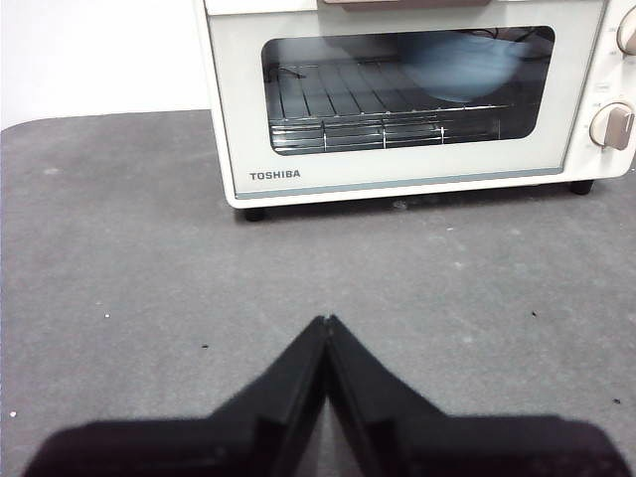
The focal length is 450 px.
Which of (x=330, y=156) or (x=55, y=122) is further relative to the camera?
(x=55, y=122)

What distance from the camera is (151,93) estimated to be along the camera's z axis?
26.58 inches

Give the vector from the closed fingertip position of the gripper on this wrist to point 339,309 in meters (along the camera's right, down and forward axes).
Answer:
(0.008, 0.019, 0.185)

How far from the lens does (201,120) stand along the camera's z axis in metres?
0.650

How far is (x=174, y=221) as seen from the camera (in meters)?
0.414

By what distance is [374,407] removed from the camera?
0.081 meters

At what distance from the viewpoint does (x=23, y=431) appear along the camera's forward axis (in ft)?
0.774

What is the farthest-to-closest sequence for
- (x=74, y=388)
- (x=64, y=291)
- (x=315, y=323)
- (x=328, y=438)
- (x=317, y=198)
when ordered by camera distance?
(x=317, y=198), (x=64, y=291), (x=74, y=388), (x=328, y=438), (x=315, y=323)

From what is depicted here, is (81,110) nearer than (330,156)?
No

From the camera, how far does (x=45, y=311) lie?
31.5 centimetres

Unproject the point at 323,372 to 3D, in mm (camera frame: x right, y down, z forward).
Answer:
(-1, 33, 111)

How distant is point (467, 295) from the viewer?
0.318m

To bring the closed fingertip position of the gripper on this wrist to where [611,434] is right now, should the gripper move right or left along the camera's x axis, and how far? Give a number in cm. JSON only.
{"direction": "right", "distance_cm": 14.2}

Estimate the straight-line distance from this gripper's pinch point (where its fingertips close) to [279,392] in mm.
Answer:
37

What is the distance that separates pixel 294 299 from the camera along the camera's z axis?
319mm

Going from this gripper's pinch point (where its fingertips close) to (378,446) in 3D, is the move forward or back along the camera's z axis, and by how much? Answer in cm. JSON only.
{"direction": "back", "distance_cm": 6.0}

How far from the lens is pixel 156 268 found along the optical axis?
35.4 centimetres

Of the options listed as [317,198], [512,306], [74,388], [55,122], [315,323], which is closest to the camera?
[315,323]

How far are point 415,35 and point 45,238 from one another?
34.9 cm

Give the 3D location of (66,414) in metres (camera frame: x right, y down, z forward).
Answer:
(-0.140, 0.095, 0.245)

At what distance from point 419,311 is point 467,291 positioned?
0.042 meters

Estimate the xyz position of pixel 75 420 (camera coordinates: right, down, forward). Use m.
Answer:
(-0.133, 0.097, 0.241)

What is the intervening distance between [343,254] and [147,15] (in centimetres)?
48.3

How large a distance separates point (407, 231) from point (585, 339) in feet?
0.518

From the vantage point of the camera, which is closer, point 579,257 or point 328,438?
point 328,438

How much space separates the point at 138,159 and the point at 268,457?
0.534m
